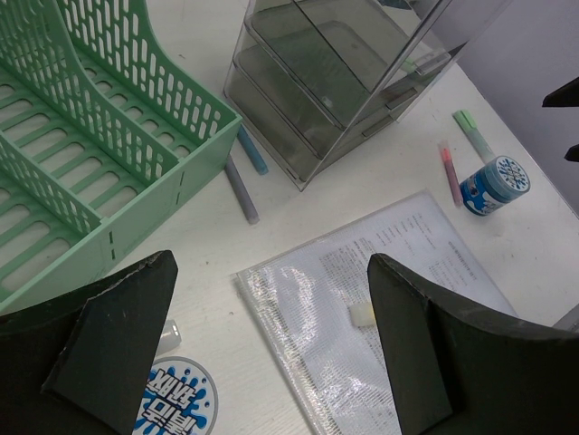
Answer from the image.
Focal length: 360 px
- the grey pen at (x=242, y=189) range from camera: 402 mm.
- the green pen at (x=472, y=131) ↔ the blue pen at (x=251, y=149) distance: 430 mm.
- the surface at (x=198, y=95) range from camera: 352 mm.
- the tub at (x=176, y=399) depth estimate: 235 mm.
